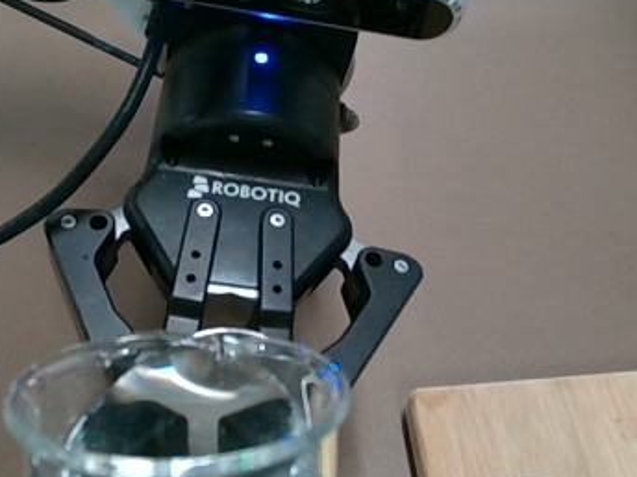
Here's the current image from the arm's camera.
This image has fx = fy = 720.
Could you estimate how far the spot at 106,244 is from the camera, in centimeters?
22.4 cm

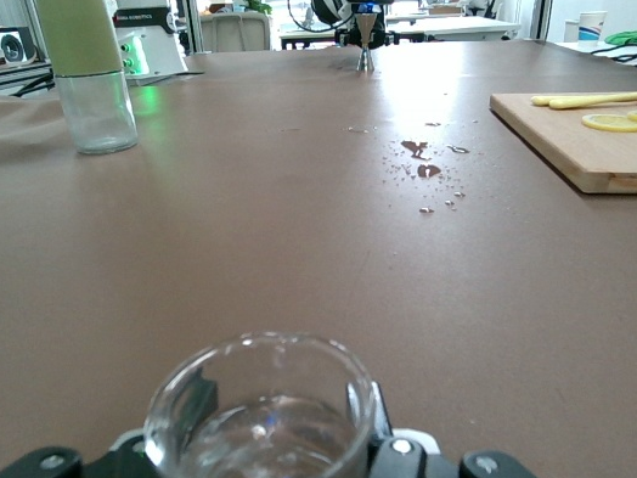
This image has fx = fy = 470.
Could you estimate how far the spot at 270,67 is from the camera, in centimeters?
117.1 cm

